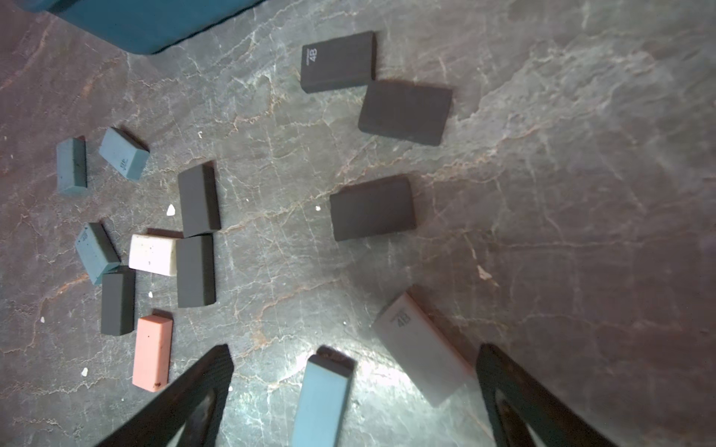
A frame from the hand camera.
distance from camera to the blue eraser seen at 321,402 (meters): 0.134
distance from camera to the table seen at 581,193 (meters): 0.111
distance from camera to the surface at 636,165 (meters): 0.106
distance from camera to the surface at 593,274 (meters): 0.108
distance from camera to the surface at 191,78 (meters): 0.196
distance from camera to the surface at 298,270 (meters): 0.155
